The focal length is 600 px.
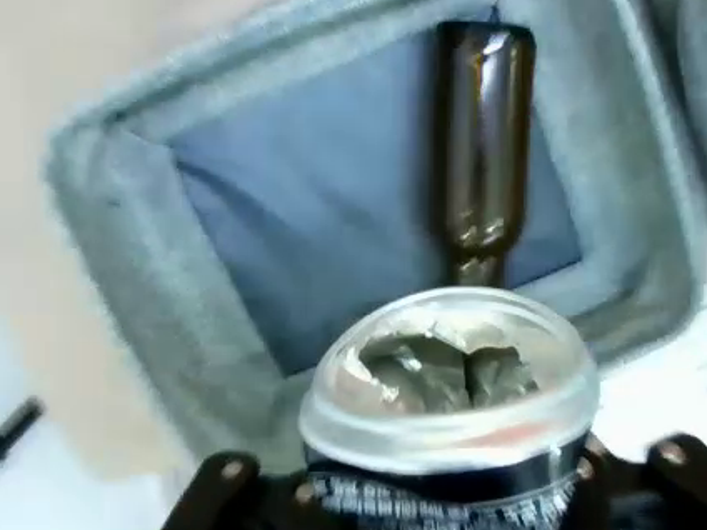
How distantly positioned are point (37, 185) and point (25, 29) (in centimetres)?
10.1

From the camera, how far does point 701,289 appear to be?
272 mm

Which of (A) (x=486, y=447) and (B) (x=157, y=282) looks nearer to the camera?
(A) (x=486, y=447)

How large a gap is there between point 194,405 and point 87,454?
14.8 cm

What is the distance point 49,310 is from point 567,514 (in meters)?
0.374

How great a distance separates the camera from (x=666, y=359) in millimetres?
526

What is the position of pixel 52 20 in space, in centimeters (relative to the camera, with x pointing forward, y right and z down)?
(32.2, -18.8, -14.9)

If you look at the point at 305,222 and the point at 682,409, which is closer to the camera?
the point at 305,222

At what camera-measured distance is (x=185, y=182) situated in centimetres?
34.2

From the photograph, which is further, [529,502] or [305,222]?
[305,222]

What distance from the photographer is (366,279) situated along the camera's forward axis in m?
0.356

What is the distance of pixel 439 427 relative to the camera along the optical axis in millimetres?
90

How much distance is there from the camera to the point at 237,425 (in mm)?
348

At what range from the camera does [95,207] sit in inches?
11.91

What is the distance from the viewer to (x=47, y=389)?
391mm

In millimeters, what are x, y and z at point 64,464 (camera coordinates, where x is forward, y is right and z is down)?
(751, -405, 280)

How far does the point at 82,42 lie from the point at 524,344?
1.080 feet
